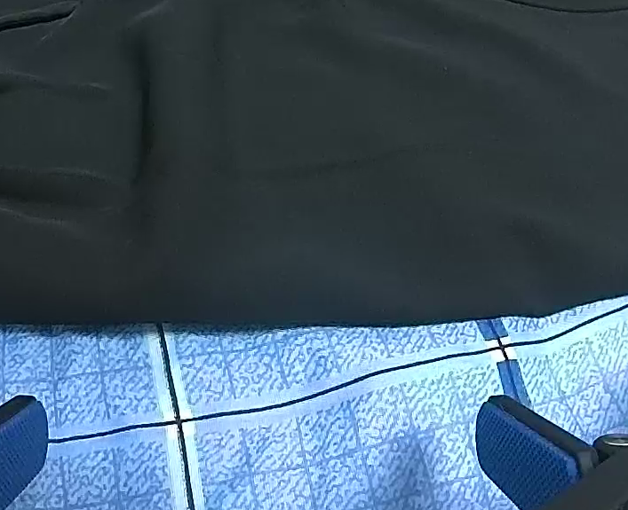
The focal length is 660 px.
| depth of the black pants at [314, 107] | 0.268 m |
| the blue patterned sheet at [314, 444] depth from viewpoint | 0.197 m |
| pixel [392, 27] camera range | 0.309 m |
